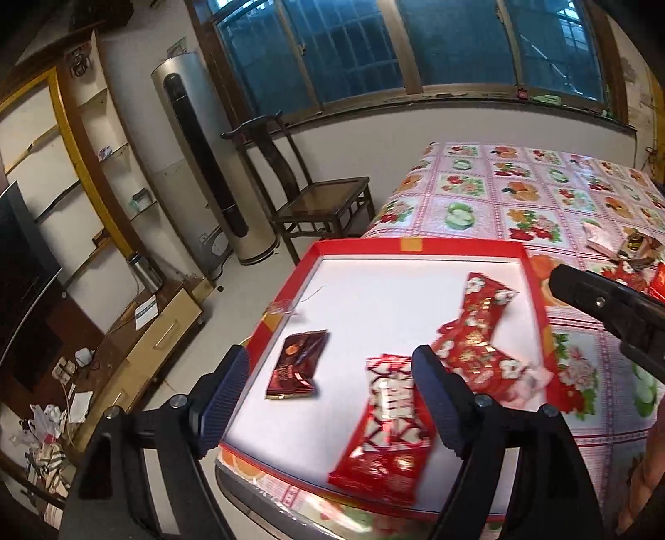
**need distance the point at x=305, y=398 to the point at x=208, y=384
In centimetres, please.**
13.6 centimetres.

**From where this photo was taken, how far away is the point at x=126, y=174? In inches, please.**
47.8 inches.

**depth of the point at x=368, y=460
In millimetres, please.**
133 millimetres.

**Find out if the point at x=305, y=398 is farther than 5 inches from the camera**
Yes.

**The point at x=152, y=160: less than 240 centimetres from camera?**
Yes.

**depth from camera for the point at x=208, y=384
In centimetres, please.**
8.2 centimetres.

